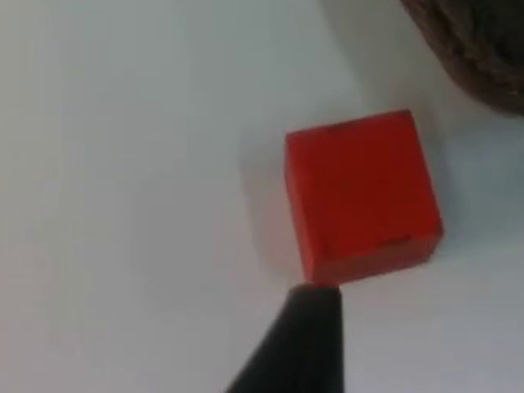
The red cube at (359, 185) is approximately 5.1 cm in width.
